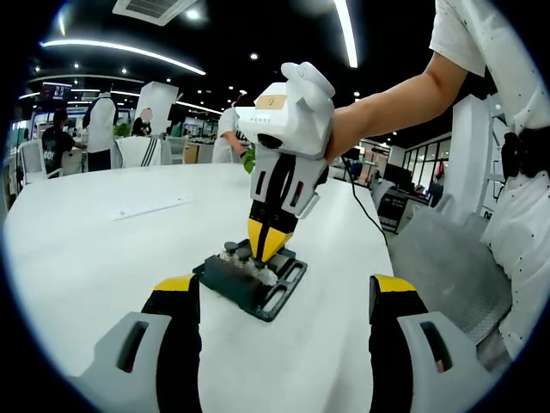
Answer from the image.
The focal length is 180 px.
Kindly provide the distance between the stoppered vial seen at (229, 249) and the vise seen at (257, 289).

62 mm

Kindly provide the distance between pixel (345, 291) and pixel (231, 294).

190 mm

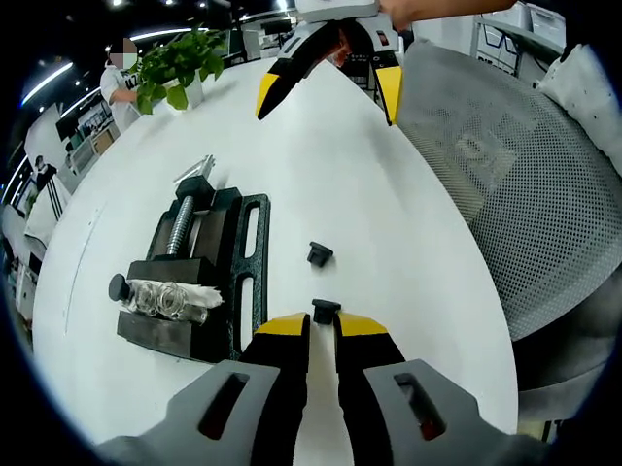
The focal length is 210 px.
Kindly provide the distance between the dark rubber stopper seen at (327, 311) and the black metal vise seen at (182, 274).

94 mm

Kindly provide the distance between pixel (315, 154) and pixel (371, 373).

231 mm

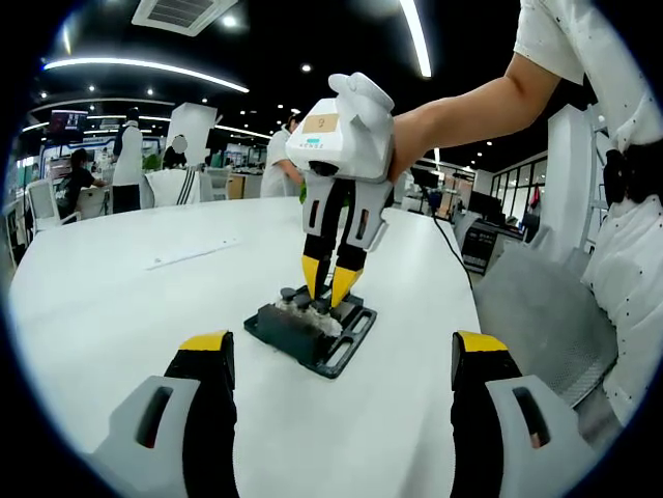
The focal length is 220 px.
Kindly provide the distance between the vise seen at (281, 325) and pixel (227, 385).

157 mm

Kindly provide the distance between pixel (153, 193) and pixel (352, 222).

1026 mm

